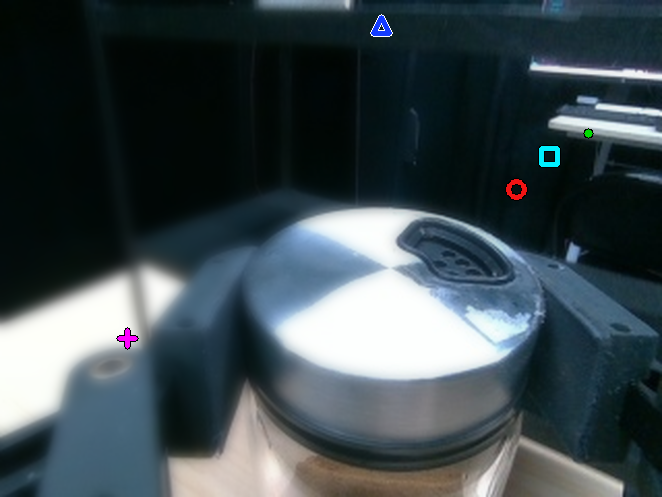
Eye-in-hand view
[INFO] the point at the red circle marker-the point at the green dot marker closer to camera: The point at the green dot marker.
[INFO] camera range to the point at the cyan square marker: 6.5 ft.
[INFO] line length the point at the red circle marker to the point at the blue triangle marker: 7.0 ft.
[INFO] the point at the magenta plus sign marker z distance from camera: 1.4 ft.
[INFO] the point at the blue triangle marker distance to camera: 0.6 ft.
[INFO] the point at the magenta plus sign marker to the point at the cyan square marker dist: 6.6 ft.
